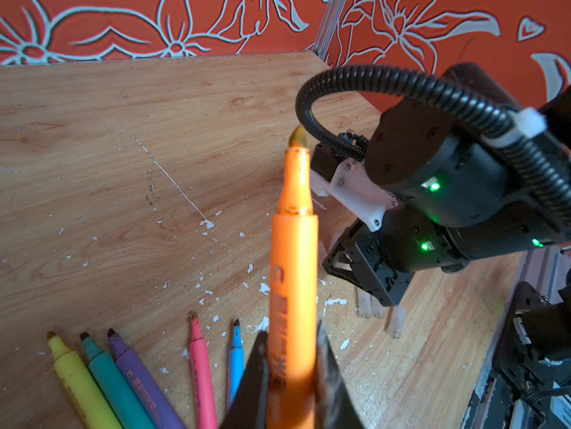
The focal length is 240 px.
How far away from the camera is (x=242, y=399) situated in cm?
6.3

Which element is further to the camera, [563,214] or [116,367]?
[116,367]

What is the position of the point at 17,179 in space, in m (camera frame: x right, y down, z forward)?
(-0.304, -0.037, 0.273)

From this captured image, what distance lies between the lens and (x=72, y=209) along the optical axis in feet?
0.898

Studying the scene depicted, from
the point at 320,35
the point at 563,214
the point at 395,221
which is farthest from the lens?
the point at 320,35

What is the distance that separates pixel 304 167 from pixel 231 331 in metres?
0.227

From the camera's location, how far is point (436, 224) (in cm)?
17.8

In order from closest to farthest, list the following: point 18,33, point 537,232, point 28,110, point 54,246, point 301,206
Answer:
point 301,206, point 537,232, point 54,246, point 28,110, point 18,33

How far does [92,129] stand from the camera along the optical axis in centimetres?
33.8

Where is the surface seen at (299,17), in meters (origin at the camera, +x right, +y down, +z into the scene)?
(0.038, -0.509, 0.648)

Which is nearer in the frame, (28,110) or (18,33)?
(28,110)

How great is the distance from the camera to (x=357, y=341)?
0.952 ft

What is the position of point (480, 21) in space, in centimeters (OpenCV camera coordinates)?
(41.2, -38.1, 49.2)

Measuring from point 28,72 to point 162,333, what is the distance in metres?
0.427

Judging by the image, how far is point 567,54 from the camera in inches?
16.81

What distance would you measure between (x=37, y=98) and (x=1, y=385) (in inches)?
13.44

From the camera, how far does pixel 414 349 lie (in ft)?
1.004

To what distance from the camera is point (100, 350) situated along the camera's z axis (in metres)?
0.211

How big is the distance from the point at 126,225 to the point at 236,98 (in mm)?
312

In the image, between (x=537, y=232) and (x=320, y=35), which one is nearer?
(x=537, y=232)

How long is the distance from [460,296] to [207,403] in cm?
37.5

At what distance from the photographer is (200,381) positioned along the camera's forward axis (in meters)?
0.218

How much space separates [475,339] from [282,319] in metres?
0.397
